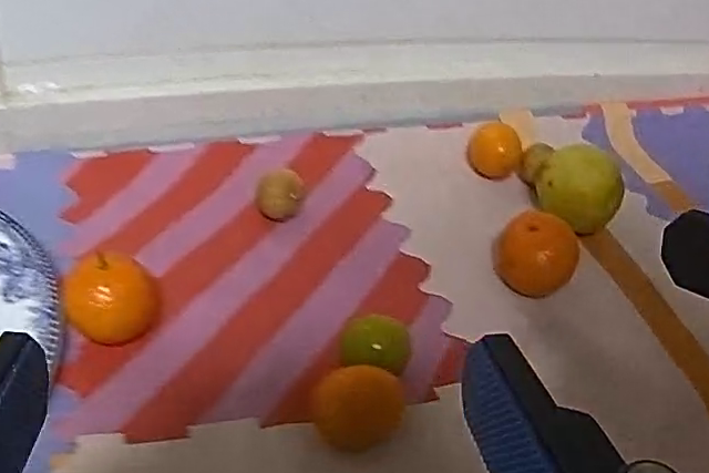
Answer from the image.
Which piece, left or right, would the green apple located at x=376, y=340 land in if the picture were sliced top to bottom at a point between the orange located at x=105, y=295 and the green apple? right
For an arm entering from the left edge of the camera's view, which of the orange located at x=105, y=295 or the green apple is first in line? the orange
